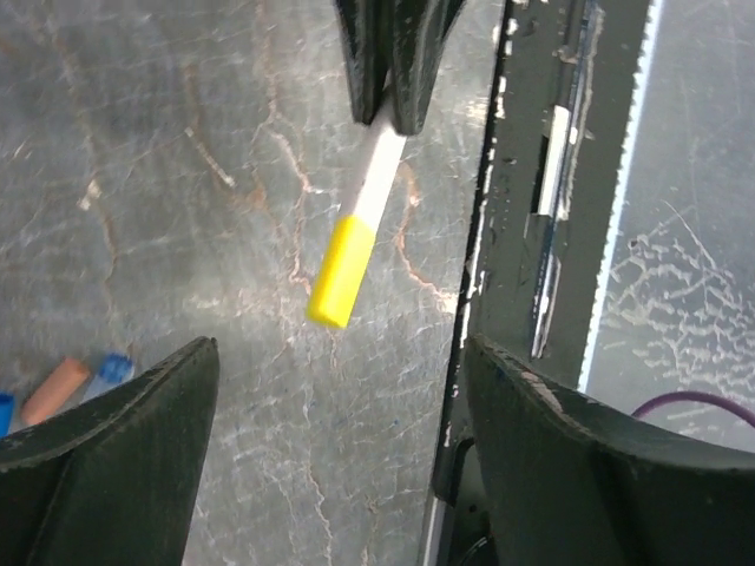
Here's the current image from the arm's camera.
Does the hand's line of travel pass the yellow cap near column 341, row 271 at a distance of 10 mm or less?
Answer: no
How far must the jaws travel forward to reach the level of the yellow cap near column 341, row 271?
Answer: ~10 mm
